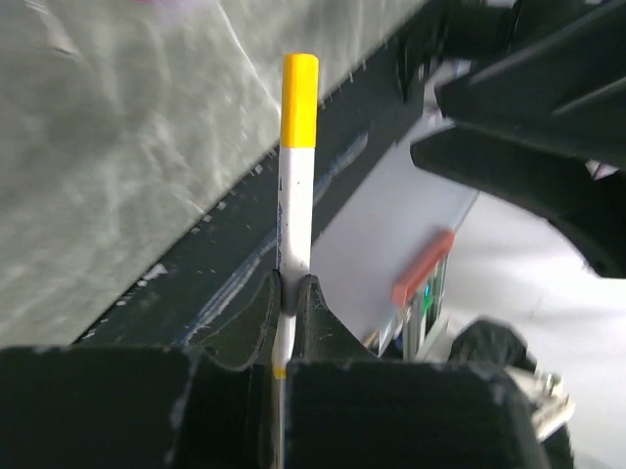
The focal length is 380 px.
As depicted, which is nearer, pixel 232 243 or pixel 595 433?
pixel 232 243

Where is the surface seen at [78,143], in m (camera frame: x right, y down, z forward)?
(-0.106, -0.043, 0.172)

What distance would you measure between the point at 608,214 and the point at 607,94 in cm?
8.8

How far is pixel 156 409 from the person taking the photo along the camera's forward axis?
31mm

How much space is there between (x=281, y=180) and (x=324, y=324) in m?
0.057

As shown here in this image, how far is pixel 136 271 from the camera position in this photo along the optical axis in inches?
8.79

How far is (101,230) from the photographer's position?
0.646 feet

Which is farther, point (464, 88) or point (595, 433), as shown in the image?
point (595, 433)

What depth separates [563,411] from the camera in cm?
67.4

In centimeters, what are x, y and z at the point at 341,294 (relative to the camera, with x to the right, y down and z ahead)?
(3.7, 7.1, 47.5)

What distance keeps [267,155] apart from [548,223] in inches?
7.12

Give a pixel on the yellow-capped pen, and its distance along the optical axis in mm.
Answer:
(296, 176), 128 mm

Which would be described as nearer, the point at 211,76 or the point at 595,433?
the point at 211,76

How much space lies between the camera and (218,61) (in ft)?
0.704

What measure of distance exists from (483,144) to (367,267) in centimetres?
33.2

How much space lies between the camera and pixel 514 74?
123mm

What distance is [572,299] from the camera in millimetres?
1200

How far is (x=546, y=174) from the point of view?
18.4cm
